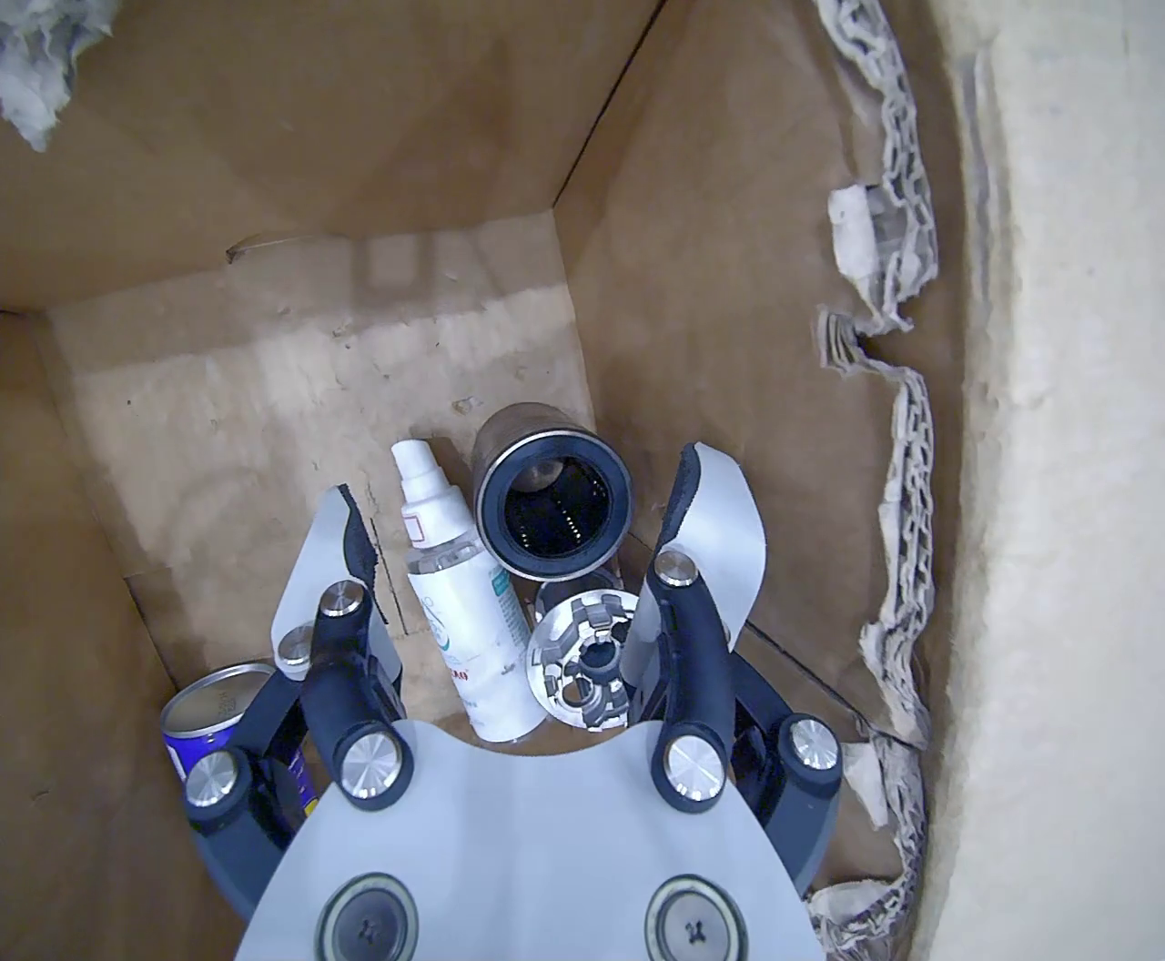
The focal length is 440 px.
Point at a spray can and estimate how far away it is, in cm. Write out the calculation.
Location: (462, 589)
Endpoints: (400, 441), (526, 734)
Apparent size = √((526 − 400)² + (734 − 441)²) = 319 px
True size ≈ 13.2 cm
Depth = focal length × true size / apparent size = 440 × 13.2 / 319 = 18.2 cm
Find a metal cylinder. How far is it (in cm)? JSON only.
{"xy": [552, 519], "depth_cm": 15.2}
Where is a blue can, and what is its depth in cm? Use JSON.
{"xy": [200, 719], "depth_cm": 17.8}
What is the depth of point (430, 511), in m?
0.17
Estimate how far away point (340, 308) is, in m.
0.18
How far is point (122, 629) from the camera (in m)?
0.18
